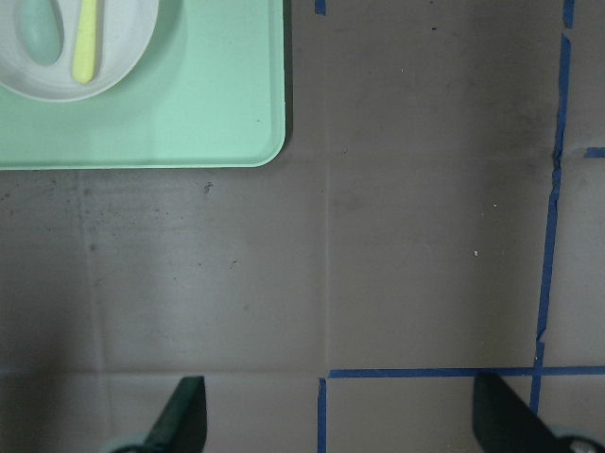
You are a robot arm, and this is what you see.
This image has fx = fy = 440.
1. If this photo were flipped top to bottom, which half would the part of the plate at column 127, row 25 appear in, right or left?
left
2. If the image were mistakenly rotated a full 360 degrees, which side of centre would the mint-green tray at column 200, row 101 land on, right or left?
left
